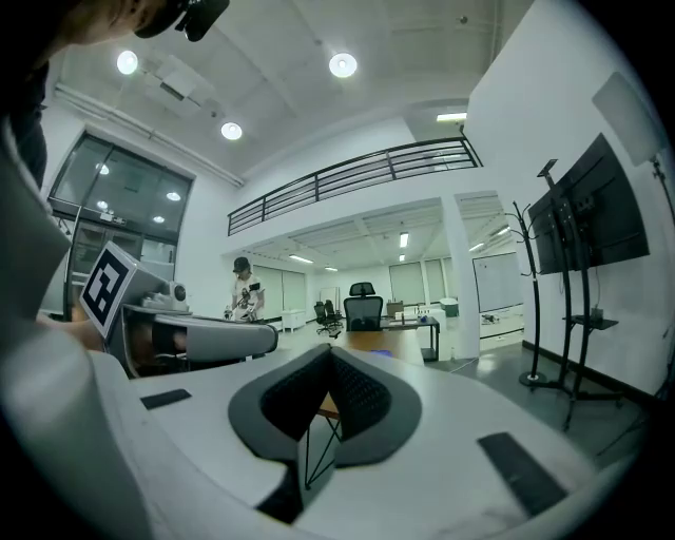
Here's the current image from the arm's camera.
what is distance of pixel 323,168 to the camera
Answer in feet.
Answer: 10.2 ft.
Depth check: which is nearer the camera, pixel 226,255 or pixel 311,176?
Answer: Pixel 311,176.
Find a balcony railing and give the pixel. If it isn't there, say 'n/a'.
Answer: 347,176
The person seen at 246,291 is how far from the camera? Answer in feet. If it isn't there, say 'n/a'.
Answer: 5.8 ft.
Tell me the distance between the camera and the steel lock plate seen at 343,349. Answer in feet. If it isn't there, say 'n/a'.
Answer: n/a
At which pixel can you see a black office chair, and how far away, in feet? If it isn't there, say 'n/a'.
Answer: 363,309, 6.5 ft
